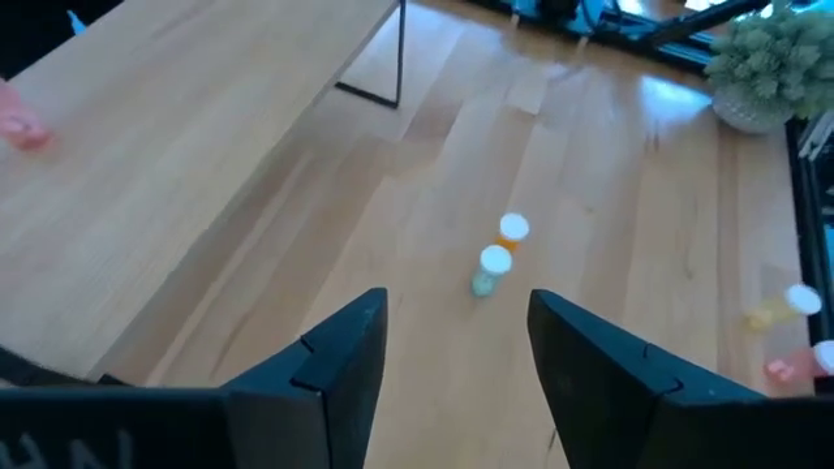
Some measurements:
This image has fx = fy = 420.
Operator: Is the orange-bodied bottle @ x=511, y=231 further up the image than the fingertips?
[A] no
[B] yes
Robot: B
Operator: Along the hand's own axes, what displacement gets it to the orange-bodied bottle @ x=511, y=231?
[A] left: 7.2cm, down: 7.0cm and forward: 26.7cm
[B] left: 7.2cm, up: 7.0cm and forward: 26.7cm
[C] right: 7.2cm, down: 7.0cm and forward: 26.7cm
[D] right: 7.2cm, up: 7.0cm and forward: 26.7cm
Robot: C
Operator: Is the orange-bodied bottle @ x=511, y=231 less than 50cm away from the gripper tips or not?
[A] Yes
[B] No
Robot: A
